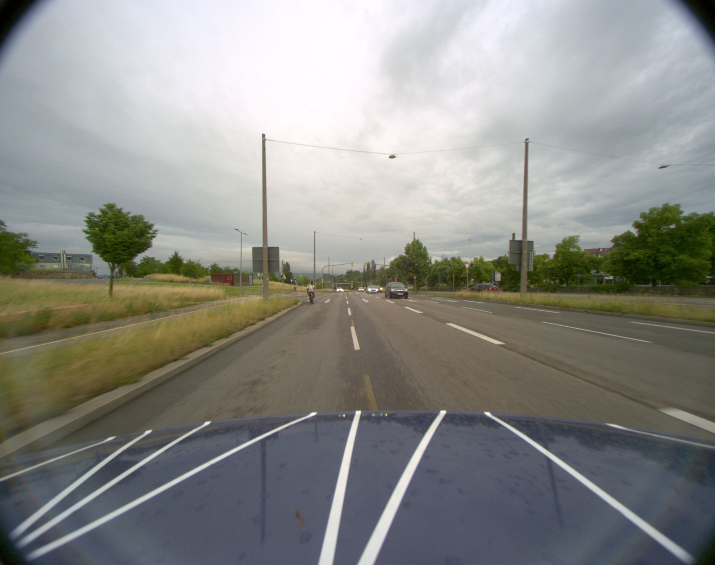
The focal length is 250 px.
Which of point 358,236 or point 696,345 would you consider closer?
point 696,345

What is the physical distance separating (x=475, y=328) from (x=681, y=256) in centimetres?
3238

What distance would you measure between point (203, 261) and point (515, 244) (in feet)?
224

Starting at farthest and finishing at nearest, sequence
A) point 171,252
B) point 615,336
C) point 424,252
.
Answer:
point 171,252
point 424,252
point 615,336

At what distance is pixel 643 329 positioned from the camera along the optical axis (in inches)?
336

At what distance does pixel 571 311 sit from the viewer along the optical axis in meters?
13.1

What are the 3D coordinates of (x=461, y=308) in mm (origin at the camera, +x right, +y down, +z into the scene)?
(6157, 1369, 15052)

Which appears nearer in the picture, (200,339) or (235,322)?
(200,339)

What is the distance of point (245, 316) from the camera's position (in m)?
9.65

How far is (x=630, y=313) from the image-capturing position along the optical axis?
36.5ft

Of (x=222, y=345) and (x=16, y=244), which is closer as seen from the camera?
(x=222, y=345)

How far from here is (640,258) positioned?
87.6 feet

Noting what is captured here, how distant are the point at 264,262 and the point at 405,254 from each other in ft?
105

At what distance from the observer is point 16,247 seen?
2271 cm

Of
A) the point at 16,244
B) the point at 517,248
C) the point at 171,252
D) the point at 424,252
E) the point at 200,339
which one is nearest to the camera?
the point at 200,339

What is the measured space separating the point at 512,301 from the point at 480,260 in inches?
1896

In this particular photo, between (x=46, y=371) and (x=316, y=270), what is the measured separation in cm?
4381

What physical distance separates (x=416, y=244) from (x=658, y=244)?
92.6 feet

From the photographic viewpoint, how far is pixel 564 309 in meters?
13.6

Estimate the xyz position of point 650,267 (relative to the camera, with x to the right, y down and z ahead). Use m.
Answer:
(31.27, -1.89, 26.91)

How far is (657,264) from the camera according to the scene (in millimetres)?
28027

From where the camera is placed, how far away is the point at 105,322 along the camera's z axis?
10459mm

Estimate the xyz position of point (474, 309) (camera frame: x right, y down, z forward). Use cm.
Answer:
(652, 135, 1419)
